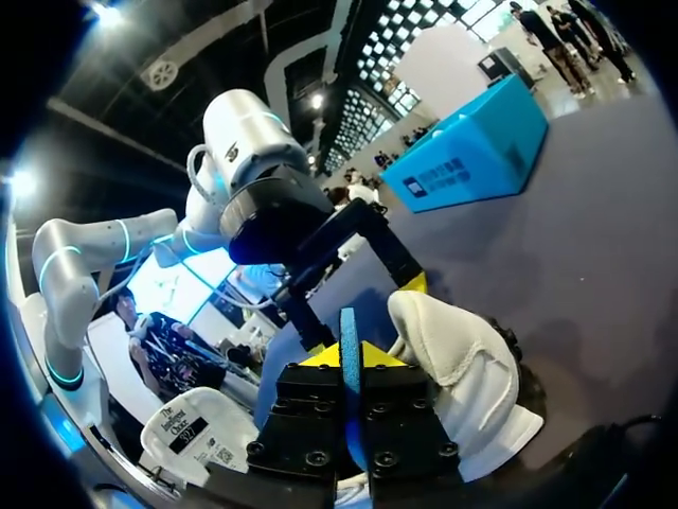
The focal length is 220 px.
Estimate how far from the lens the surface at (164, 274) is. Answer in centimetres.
Approx. 132.4 centimetres.
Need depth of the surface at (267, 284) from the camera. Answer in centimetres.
Approx. 295.7 centimetres.
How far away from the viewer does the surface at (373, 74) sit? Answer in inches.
Approx. 207.1 inches.
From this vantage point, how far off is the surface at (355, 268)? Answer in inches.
Approx. 25.4 inches.
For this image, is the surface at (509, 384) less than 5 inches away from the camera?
Yes.
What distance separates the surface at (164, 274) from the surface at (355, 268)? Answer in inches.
Approx. 66.3 inches.
